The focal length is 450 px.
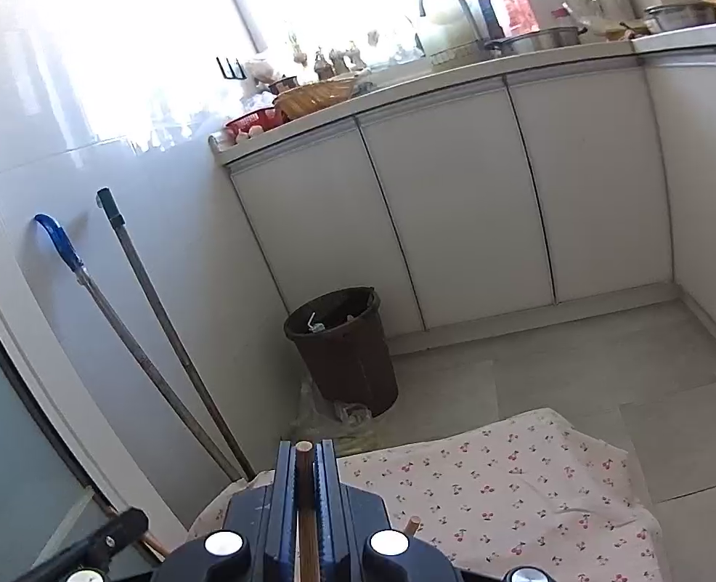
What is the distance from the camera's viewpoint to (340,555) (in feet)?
0.24

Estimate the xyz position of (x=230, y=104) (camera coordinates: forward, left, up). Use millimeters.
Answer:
(1371, 407, 638)

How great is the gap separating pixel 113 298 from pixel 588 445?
81.3cm

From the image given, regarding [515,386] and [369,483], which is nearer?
[369,483]

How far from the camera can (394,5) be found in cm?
148.9

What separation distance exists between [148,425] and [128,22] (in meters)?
1.01

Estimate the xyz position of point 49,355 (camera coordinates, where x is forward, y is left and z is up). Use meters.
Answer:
(0.455, 0.381, -0.071)

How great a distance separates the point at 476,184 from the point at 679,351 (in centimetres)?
71.2

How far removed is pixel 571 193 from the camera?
3.574 ft

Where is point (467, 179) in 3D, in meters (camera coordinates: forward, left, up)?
(1.132, -0.289, 0.297)

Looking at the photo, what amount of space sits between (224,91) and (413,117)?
0.66m

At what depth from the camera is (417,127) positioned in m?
1.10

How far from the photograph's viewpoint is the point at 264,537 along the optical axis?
0.253 ft

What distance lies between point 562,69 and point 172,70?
1035 millimetres

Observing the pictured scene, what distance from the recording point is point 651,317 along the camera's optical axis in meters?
1.14

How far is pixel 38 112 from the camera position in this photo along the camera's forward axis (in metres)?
0.61

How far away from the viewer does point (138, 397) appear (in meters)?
0.71

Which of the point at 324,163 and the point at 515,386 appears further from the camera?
the point at 324,163

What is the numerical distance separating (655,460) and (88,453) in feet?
3.28

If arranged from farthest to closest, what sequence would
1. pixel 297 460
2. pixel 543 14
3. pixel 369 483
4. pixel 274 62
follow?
pixel 274 62, pixel 543 14, pixel 369 483, pixel 297 460

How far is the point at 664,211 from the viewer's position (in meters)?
1.04

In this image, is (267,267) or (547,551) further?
(267,267)

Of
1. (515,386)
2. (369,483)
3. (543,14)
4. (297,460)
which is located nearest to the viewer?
(297,460)
